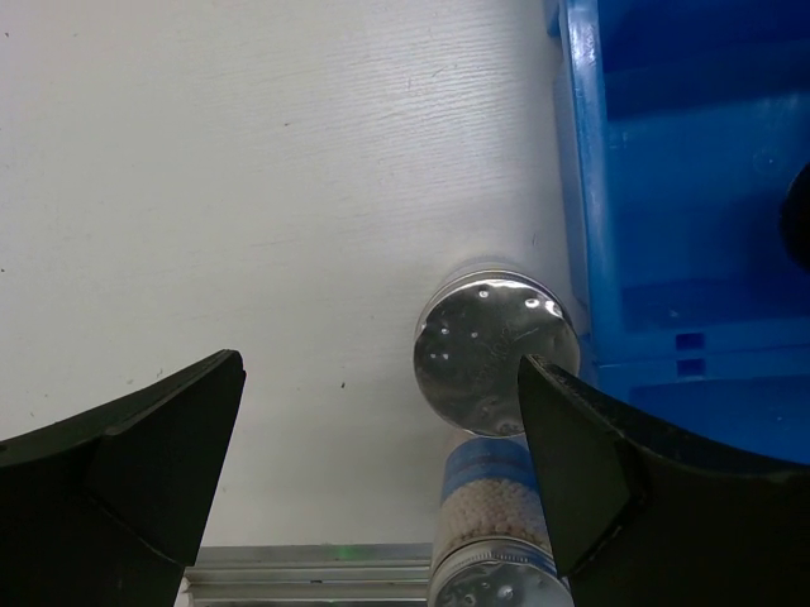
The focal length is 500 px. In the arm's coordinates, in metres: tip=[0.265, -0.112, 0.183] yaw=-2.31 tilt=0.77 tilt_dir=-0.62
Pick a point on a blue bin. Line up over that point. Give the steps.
Blue bin: pixel (681, 98)
Where the gripper would land: (420, 302)
Error right in the picture ≈ 0.147 m
Error up in the picture ≈ 0.121 m
Picture right, in the arm's axes = (cos(yaw), sin(yaw)) = (cos(-2.31), sin(-2.31)) = (-0.674, -0.739)
Picture up, in the arm's axes = (-sin(yaw), cos(yaw)) = (0.739, -0.674)
Move = error right · picture right + error up · picture up = 0.147 · (-0.674, -0.739) + 0.121 · (0.739, -0.674) = (-0.010, -0.190) m
Goal = tip + move = (0.265, -0.112) + (-0.010, -0.190) = (0.255, -0.302) m
Length of the move = √((-0.010)² + (-0.190)²) = 0.190 m
Lined up already (within 0.02 m)? 0.190 ≥ 0.02, so no
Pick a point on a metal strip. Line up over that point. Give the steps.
Metal strip: pixel (381, 574)
Where the gripper would land: (420, 302)
Error right in the picture ≈ -0.028 m
Error up in the picture ≈ -0.204 m
Picture right, in the arm's axes = (cos(yaw), sin(yaw)) = (cos(-2.31), sin(-2.31)) = (-0.674, -0.739)
Picture up, in the arm's axes = (-sin(yaw), cos(yaw)) = (0.739, -0.674)
Move = error right · picture right + error up · picture up = -0.028 · (-0.674, -0.739) + (-0.204) · (0.739, -0.674) = (-0.132, 0.158) m
Goal = tip + move = (0.265, -0.112) + (-0.132, 0.158) = (0.133, 0.046) m
Length of the move = √((-0.132)² + 0.158²) = 0.206 m
Lined up already (within 0.02 m)? 0.206 ≥ 0.02, so no
